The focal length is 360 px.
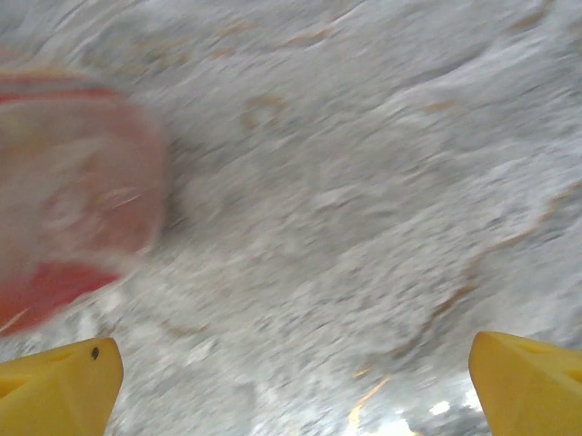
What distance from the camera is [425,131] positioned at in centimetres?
11.1

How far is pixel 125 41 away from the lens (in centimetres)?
12.3

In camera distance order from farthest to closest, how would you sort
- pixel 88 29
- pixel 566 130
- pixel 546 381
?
pixel 88 29
pixel 566 130
pixel 546 381

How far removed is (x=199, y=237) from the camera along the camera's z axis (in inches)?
4.86

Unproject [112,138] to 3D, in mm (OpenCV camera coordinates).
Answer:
(-58, -26, 114)

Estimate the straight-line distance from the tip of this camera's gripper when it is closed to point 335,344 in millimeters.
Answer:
30

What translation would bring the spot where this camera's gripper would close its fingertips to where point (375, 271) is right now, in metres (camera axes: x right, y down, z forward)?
(0.026, -0.018, 0.022)

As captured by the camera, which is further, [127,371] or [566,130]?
[127,371]

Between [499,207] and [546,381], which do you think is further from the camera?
[499,207]

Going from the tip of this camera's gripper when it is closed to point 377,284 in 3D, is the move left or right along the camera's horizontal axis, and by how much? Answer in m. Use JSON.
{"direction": "right", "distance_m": 0.027}

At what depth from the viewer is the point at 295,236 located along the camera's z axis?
0.389 feet

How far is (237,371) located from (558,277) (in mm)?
108

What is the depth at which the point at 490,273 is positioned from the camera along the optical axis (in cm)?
11.0

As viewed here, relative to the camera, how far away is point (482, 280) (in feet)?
0.363

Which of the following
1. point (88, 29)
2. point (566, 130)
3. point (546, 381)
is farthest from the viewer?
point (88, 29)

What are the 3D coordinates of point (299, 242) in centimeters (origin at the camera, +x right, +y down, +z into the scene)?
(0.2, 0.8, 11.9)

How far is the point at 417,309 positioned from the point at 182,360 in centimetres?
8.4

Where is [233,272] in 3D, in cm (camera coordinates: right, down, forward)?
(-2.0, 1.9, 12.3)

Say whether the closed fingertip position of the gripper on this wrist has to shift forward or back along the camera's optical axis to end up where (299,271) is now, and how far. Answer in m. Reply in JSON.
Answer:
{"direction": "forward", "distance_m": 0.026}

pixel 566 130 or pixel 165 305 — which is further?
pixel 165 305

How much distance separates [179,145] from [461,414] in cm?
13.0

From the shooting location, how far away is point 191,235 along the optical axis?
0.407 ft

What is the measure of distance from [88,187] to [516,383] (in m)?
0.123

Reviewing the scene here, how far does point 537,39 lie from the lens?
0.342ft

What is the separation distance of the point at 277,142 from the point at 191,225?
42 mm

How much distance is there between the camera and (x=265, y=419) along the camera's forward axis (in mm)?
124

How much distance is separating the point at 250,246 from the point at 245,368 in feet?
0.142
